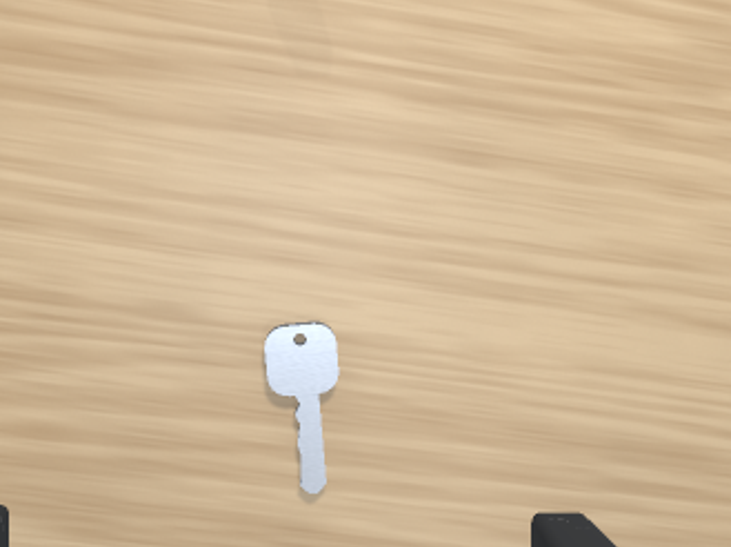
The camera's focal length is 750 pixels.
Give the distance from the end effector fingertips to the key. Use cm. Answer in JSON. Answer: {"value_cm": 11}
Lateral shift needed to align the end effector with the spot at pixel (418, 147)? Use cm. Answer in JSON. Count left as positive. Answer: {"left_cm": -4}
distance from camera to the spot at pixel (418, 147)? Use cm. Answer in JSON. Answer: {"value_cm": 24}
